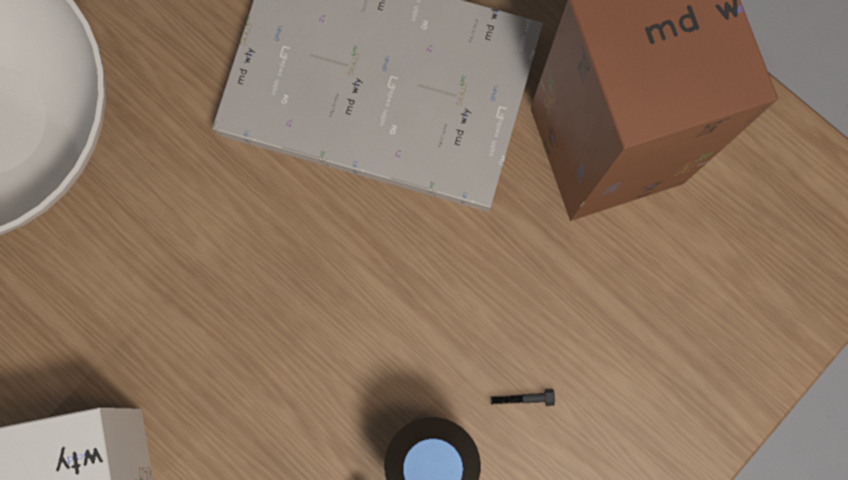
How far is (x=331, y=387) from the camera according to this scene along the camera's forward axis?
0.723 metres

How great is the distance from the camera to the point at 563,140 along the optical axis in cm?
67.4

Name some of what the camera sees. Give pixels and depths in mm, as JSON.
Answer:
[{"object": "bolt", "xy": [526, 398], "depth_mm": 715}, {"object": "book", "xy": [383, 89], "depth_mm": 734}]

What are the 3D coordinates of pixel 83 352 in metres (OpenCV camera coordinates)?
(-0.212, 0.070, 0.726)

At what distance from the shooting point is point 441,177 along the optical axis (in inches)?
28.57

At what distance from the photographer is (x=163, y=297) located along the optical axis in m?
0.732

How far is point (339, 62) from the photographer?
2.417 feet

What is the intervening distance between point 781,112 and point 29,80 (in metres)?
0.484

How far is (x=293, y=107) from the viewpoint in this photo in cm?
73.2

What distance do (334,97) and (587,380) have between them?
0.779 feet

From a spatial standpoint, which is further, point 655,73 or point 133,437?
point 133,437

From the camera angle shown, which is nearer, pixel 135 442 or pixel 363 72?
pixel 135 442

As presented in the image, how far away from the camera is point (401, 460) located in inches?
24.27

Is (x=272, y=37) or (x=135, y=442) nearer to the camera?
(x=135, y=442)

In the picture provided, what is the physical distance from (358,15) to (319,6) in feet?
0.084

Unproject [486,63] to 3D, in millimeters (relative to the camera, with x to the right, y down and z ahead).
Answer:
(40, -112, 737)

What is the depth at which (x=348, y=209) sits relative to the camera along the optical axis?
74.0cm

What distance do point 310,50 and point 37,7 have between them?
17.2 cm
